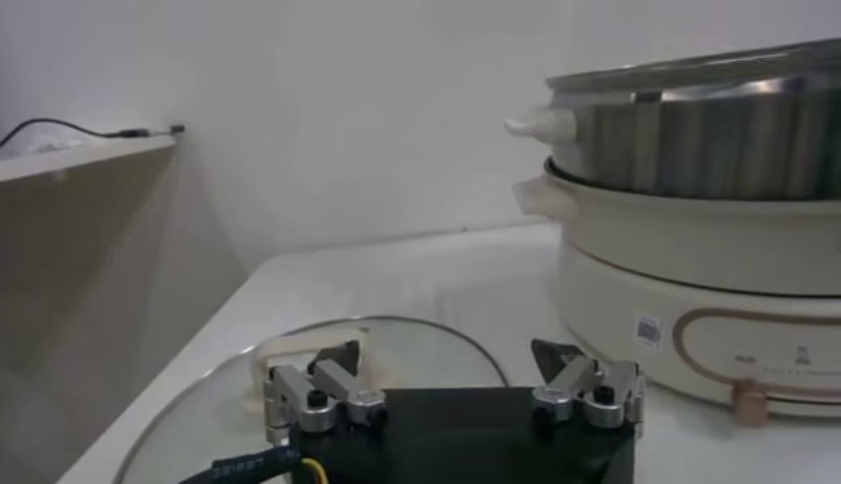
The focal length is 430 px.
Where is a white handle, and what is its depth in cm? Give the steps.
Pixel: (544, 199)
Endpoints: (541, 215), (550, 180)
Span in pixels = sqrt((550 - 541)^2 + (215 - 180)^2) = 36 px
Real span ≈ 3.0 cm
Depth = focal length * real span / span in pixels = 430 * 3.0 / 36 = 35.8 cm
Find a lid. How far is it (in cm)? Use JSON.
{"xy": [786, 61], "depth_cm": 20.1}
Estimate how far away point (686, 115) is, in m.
0.234
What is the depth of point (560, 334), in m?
0.395
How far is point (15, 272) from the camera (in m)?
0.718
